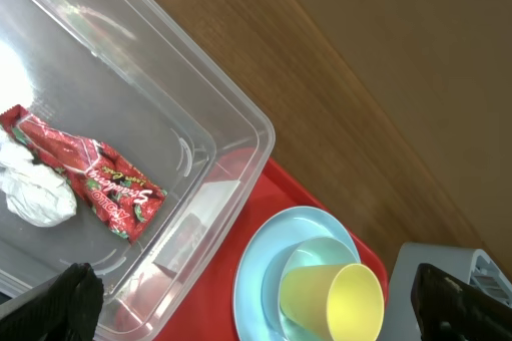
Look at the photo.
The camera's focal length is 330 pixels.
For the fingertips to be even with the white tissue at x=41, y=200, the arm must advance 4.7 inches.
To be level with the red wrapper at x=123, y=198, the gripper must still advance 6.4 inches.
Ignoring sideways offset, the yellow cup at x=331, y=293 is ahead of the fingertips along the approach axis by 5.1 inches.
Lining my fingers up with the yellow cup at x=331, y=293 takes a sideways move of 2.5 inches right.
The plate at x=300, y=224 is positioned to the gripper's right.
The camera sees the plate at x=300, y=224 at a depth of 15.1 inches.
